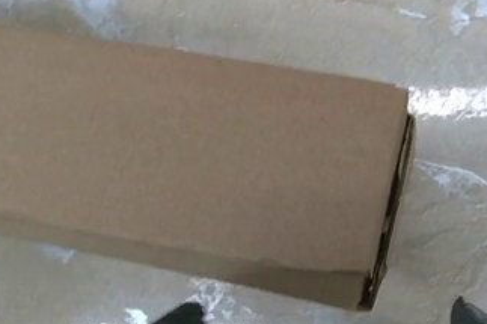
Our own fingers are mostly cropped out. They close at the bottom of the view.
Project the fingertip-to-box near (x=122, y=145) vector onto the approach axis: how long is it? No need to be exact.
0.03 meters.
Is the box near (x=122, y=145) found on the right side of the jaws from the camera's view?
No.
